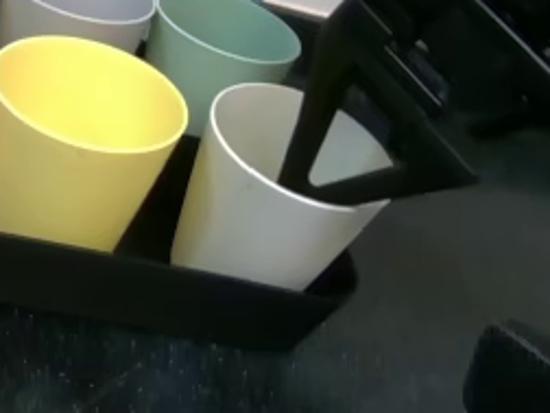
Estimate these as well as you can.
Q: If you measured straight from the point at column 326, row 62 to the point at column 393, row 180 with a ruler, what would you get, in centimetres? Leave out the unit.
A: 4.6
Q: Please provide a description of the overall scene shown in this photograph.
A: Several pastel-coloured cups stand together in a black tray on a dark surface. A black gripper finger reaches into the pale cup nearest the centre of the picture.
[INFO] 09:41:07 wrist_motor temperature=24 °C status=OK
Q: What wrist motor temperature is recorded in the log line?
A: The recorded wrist motor temperature is 24 °C.
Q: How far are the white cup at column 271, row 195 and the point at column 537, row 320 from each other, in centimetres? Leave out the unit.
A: 25.1
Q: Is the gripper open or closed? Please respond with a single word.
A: Open
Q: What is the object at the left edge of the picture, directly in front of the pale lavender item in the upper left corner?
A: A yellow cup
